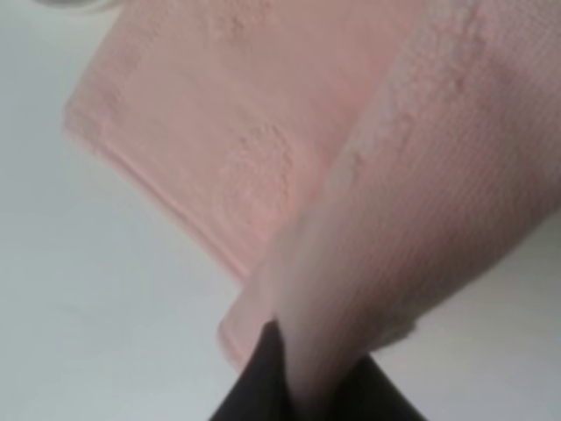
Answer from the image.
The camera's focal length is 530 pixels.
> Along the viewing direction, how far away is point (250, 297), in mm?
177 mm
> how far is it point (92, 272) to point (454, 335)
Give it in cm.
12.8 cm
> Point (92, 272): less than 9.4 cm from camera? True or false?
false
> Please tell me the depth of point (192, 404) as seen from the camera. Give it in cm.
18.7 cm
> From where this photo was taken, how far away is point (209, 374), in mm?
185 mm
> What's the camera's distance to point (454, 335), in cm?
16.1 cm
